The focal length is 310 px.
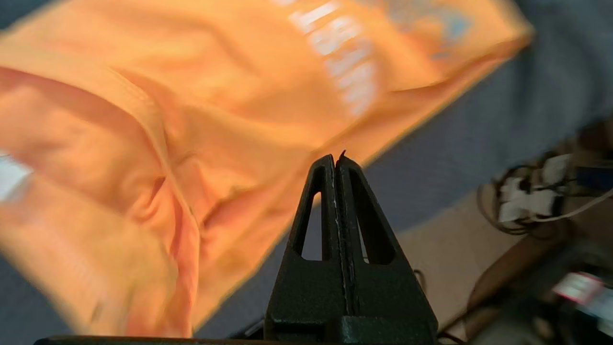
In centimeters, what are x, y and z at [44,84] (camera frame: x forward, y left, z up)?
(15.1, 12.8, 4.7)

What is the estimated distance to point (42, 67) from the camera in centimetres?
14.4

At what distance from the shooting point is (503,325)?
0.306 metres

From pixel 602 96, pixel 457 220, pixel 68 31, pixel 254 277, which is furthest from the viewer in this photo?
pixel 457 220

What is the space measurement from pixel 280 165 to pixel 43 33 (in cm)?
13.4

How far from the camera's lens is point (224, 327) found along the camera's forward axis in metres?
0.209

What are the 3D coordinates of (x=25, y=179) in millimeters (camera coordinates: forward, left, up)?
(147, 134, 0)

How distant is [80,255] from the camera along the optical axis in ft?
0.485

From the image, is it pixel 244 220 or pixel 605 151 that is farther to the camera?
pixel 605 151

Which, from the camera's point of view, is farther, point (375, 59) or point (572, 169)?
point (572, 169)

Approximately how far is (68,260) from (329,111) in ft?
0.499

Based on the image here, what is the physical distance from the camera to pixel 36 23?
15.0cm

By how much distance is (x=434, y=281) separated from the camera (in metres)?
0.879

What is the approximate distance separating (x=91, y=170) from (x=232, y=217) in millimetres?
74

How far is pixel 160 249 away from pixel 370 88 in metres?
0.147

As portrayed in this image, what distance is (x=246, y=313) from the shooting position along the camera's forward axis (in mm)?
213

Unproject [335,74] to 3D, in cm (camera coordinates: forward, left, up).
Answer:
(17.7, -1.8, 6.0)

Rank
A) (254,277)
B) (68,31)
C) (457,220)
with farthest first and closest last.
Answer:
(457,220) → (254,277) → (68,31)

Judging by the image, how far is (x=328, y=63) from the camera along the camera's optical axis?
0.577ft

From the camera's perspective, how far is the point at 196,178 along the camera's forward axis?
0.557 feet

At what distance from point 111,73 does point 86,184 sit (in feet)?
0.185

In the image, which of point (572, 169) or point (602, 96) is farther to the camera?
point (572, 169)

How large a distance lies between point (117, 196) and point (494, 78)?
0.295 meters
